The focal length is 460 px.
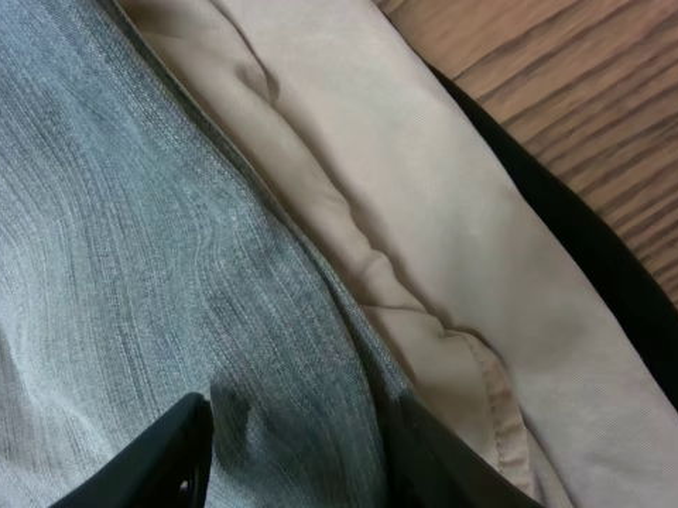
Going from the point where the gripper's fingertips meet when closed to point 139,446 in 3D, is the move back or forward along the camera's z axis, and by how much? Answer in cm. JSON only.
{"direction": "back", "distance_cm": 2.8}

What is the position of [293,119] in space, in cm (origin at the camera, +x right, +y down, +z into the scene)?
(-1.3, -3.8, 13.0)

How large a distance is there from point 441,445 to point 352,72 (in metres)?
0.101

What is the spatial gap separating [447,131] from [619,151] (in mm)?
54

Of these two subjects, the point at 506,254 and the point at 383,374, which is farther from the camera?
the point at 506,254

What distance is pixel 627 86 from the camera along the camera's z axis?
0.140 m

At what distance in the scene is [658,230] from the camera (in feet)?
0.463

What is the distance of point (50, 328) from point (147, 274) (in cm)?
3.2

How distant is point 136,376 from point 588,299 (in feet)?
0.389

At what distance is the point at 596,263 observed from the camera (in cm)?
14.1

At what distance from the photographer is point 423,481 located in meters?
0.074

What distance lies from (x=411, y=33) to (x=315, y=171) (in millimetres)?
63

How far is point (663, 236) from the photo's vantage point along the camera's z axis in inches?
5.56

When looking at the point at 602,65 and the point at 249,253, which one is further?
the point at 602,65

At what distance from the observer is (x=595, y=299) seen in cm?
12.6

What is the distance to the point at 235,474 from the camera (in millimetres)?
101

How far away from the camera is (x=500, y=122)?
0.145 m

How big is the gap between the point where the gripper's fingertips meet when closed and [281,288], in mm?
28

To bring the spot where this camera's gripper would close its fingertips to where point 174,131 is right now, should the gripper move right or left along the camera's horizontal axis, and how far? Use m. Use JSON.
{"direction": "left", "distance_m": 0.029}

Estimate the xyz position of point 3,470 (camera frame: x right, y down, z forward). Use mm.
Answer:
(-90, 58, 114)

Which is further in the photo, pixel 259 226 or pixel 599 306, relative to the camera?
pixel 599 306

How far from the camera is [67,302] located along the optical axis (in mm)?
116

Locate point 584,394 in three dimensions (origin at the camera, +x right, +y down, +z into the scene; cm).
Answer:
(6.3, 3.6, 12.3)

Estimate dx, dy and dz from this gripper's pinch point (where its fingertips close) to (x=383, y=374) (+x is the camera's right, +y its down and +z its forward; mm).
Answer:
(19, -8, 8)

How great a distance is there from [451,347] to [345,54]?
0.280ft
